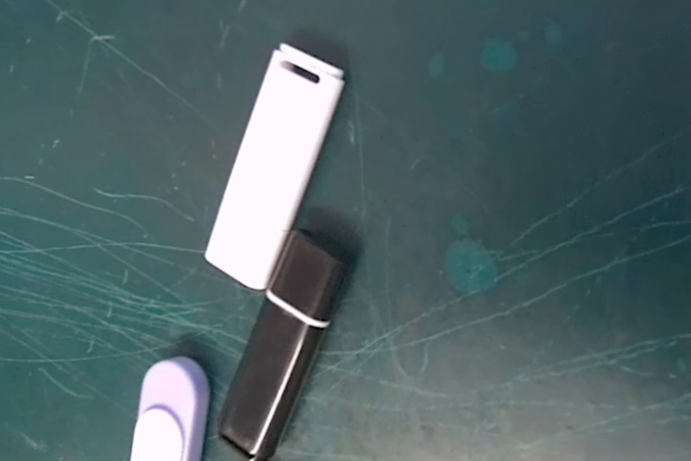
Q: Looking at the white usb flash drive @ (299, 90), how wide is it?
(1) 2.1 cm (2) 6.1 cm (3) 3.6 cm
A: (1)
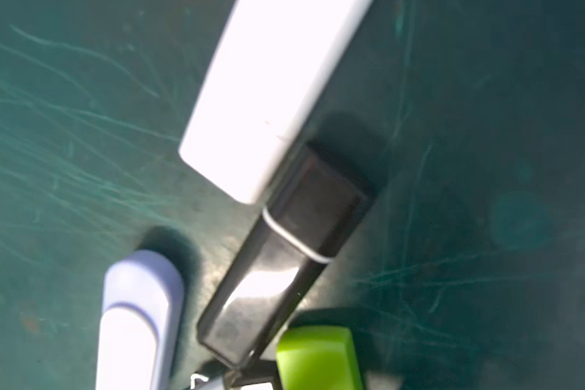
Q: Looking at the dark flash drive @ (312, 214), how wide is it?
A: 1.8 cm
